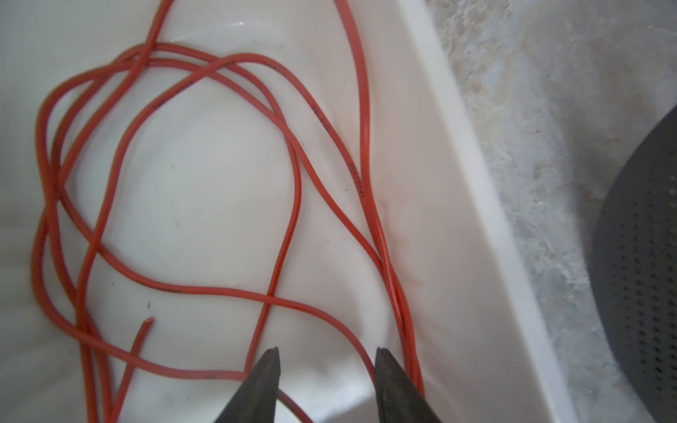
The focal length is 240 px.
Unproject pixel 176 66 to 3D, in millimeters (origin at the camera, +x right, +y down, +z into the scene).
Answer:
(-70, -69, 110)

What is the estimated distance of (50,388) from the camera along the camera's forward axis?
3.75 inches

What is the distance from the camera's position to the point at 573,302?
0.12 meters

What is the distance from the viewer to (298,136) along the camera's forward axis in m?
0.11

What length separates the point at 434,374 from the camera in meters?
0.08

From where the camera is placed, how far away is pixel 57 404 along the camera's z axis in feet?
0.32

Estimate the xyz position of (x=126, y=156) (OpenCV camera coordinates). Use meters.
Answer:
(-0.093, -0.030, 0.110)

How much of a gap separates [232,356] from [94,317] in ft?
0.21

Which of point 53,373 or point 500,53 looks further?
point 500,53

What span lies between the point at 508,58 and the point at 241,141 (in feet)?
0.46

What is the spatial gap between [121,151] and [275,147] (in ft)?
0.23

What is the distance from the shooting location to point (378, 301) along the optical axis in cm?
11.0

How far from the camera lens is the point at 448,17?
0.396 ft

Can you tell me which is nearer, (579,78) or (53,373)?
(53,373)

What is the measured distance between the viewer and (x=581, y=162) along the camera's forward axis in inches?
4.74

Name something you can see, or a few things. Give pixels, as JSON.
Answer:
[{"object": "cables", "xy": [216, 290]}, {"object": "white bin", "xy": [457, 183]}]

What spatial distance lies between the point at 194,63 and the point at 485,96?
14.3 cm
